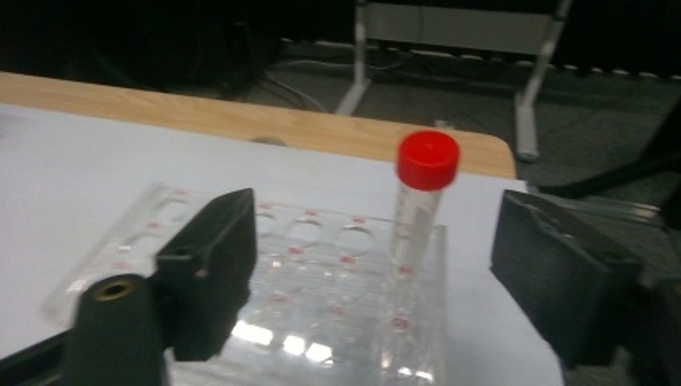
- Width across the red cap, please.
- 0.7 in
- How far off is the red cap from whoever took this picture?
- 4.6 in
